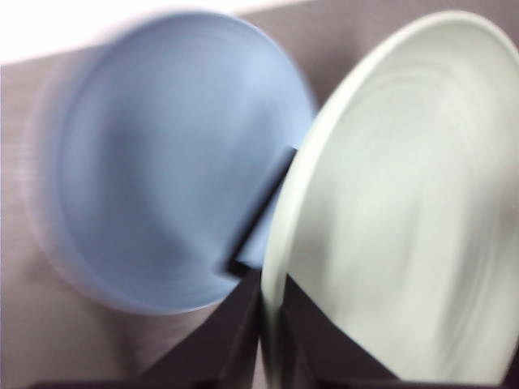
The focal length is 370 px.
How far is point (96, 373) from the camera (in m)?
0.285
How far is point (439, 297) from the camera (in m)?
0.200
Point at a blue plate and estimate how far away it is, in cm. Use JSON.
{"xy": [181, 119], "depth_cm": 24.6}
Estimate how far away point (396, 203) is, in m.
0.174
